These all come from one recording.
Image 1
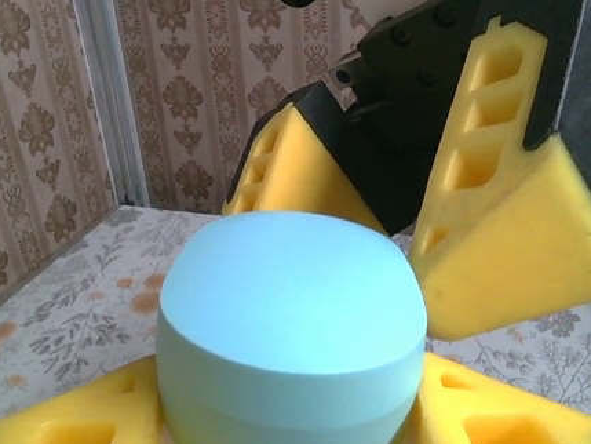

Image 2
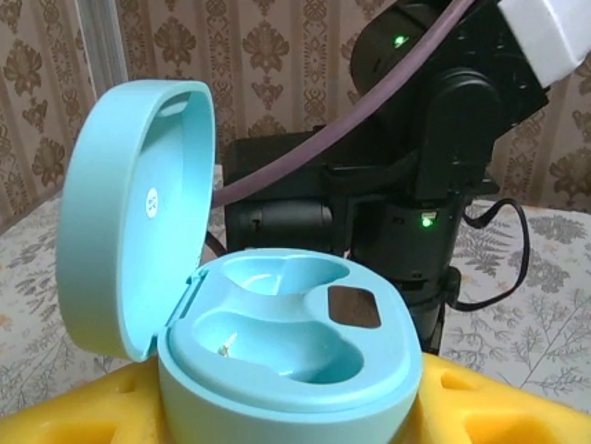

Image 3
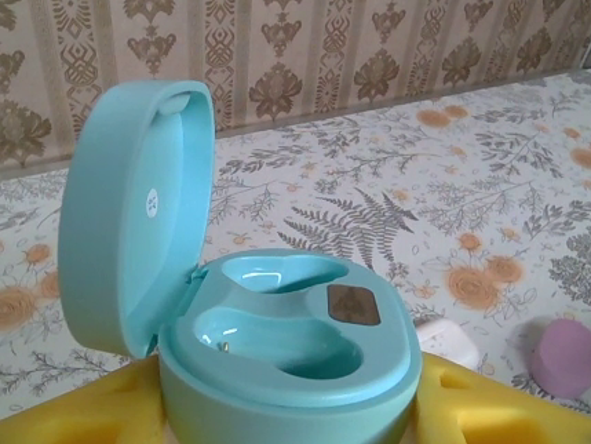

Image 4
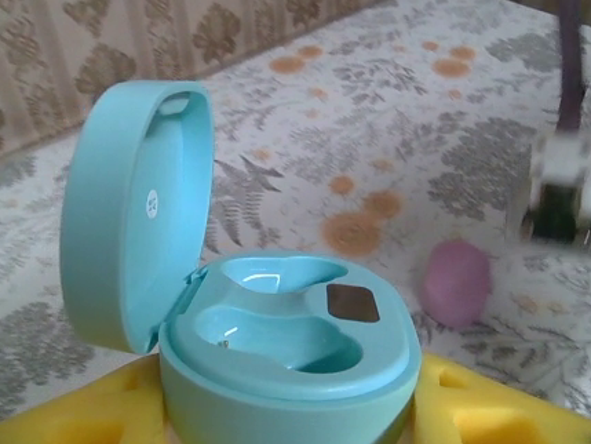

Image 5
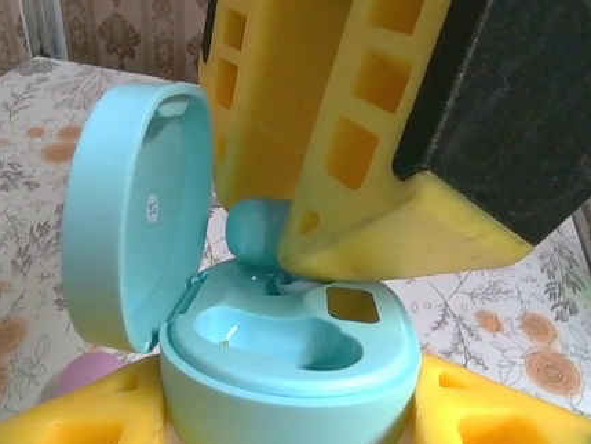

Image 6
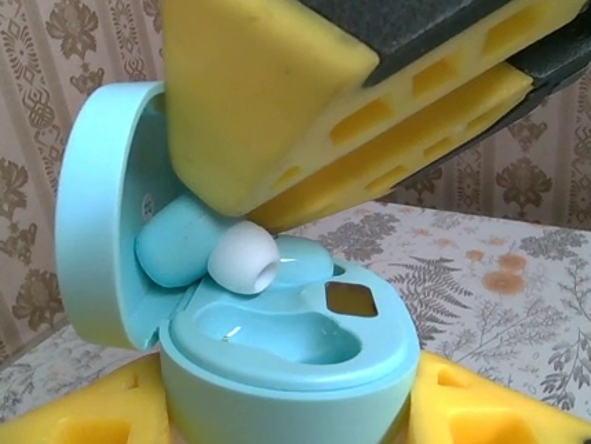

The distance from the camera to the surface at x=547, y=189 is 0.689m.
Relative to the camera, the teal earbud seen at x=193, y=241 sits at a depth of 0.085m.
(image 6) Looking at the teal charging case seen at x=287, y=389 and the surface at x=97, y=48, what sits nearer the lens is the teal charging case seen at x=287, y=389.
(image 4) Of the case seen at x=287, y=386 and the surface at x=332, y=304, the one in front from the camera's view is the case seen at x=287, y=386.
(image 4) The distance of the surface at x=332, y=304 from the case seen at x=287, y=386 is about 0.026m.
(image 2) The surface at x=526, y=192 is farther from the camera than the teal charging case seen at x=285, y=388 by 0.662m.
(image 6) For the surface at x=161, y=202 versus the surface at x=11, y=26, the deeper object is the surface at x=11, y=26.
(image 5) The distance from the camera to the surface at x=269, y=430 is 0.067m.
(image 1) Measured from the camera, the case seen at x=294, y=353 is 0.065m away.
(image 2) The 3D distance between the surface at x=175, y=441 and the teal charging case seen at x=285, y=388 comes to 0.025m.
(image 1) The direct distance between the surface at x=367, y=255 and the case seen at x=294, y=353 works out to 0.023m.
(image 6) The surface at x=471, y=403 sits 0.075m from the camera.
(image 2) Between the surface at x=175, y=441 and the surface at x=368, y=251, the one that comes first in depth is the surface at x=175, y=441.
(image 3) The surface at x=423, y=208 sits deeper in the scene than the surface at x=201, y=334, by 0.447m.
